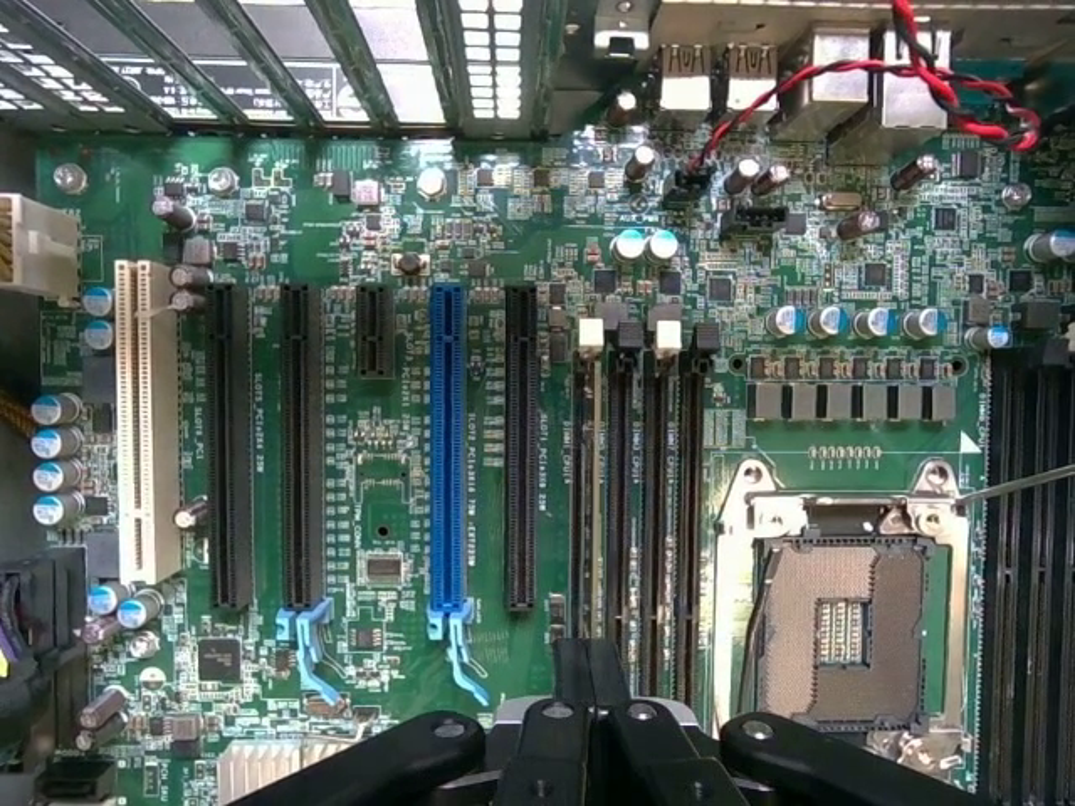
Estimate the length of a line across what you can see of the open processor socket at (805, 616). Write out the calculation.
Actual size ≈ 7.8 cm
Edge pixels: (716, 616), (966, 618)
Apparent size = √((966 - 716)² + (618 - 616)²) = 250 px
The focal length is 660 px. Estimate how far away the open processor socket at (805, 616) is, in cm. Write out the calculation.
Depth = focal length · actual size / apparent size = 660 · 7.8 / 250 = 20.6 cm
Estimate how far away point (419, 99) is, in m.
0.170
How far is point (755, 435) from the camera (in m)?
0.195
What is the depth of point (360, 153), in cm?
18.8
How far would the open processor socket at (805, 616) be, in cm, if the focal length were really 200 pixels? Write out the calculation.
Depth = focal length · actual size / apparent size = 200 · 7.8 / 250 = 6.2 cm
